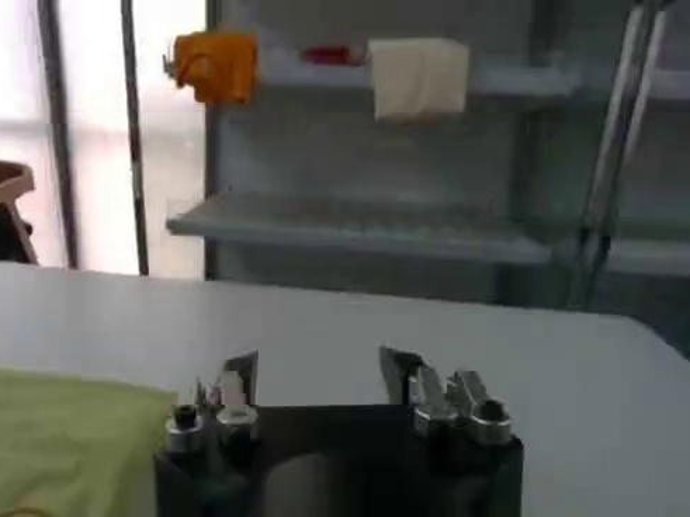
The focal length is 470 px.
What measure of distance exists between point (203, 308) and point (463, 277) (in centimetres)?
107.4

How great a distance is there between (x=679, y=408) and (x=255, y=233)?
33.91 inches

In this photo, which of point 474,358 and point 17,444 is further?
point 474,358

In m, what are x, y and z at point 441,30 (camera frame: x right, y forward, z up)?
(0.263, 1.305, 0.626)

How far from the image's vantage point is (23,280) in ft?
1.763

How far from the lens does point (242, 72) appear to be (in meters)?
0.990

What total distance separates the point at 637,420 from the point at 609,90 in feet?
2.349

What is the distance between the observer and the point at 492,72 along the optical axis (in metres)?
0.986

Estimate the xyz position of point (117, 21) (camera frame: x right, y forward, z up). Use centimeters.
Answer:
(-78.5, 155.3, 81.5)

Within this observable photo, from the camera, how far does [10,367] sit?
0.359 metres

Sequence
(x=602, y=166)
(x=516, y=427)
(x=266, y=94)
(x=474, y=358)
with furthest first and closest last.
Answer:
(x=266, y=94) > (x=602, y=166) > (x=474, y=358) > (x=516, y=427)

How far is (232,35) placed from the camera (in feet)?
3.228

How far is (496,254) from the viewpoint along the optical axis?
1.074 meters

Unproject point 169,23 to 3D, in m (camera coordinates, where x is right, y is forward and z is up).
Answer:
(-0.591, 1.529, 0.790)

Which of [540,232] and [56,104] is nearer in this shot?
[540,232]

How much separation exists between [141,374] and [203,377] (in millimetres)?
51

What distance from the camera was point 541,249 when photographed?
1070 millimetres

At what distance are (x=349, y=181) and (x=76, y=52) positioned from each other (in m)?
1.103

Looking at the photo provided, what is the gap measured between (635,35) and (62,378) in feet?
3.258

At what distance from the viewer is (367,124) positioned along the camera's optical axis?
1359mm

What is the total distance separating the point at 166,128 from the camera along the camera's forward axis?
64.35 inches

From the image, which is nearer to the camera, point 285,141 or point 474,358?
point 474,358

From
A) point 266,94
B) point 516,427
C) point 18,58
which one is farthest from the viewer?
point 18,58
